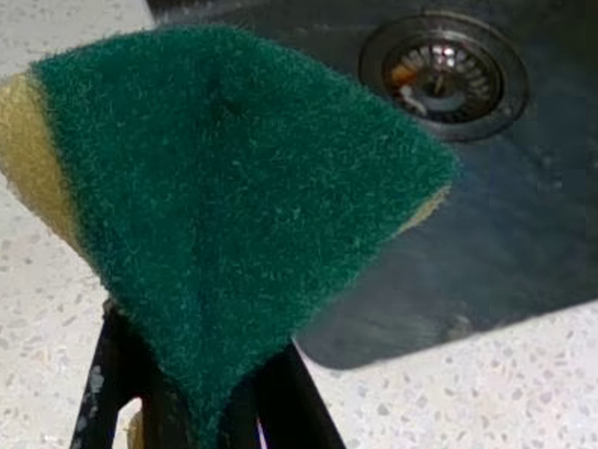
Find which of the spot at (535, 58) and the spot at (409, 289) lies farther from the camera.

The spot at (535, 58).

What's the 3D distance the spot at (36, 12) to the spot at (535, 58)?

15.4 in.

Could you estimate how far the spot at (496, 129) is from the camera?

23.7 in.

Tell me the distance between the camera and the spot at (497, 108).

24.1 in.

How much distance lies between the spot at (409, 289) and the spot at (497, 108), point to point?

5.6 in.

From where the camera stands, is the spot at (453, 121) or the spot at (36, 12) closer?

The spot at (36, 12).

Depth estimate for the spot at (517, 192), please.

22.9 in.

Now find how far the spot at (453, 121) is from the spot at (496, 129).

0.9 in.

